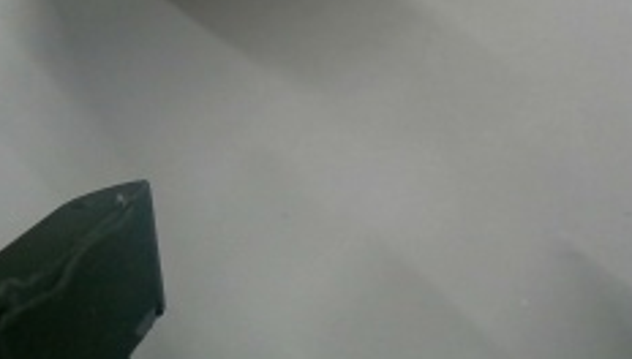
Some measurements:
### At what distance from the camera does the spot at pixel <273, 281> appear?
5.3 inches.

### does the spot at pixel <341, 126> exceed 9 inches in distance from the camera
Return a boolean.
False

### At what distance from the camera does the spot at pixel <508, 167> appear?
5.3 inches.

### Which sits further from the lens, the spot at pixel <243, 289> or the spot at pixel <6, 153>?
The spot at pixel <6, 153>.

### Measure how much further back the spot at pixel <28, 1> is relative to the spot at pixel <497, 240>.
2.5 inches.

